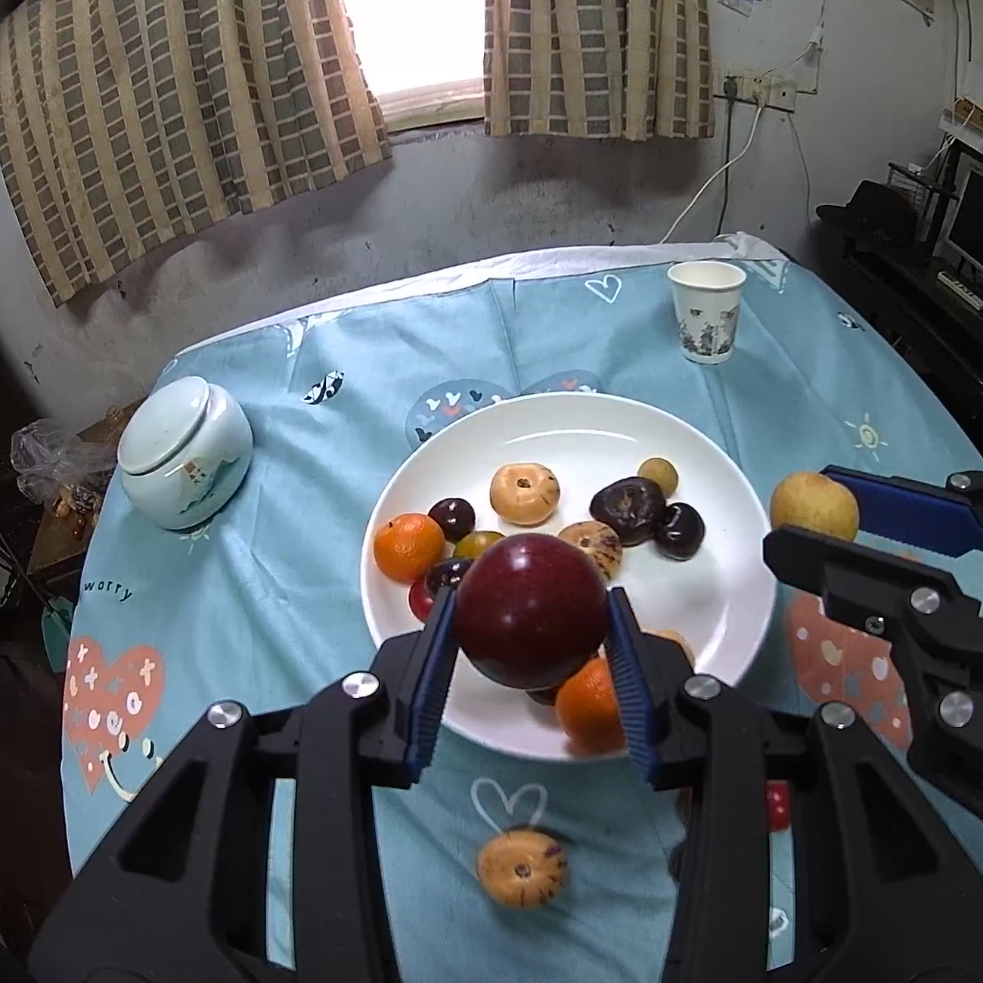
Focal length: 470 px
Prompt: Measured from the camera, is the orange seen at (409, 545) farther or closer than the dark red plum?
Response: Farther.

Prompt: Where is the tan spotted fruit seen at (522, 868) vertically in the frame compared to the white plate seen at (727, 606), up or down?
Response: Down.

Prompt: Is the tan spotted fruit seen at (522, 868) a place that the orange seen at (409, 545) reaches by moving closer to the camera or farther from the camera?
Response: Closer.

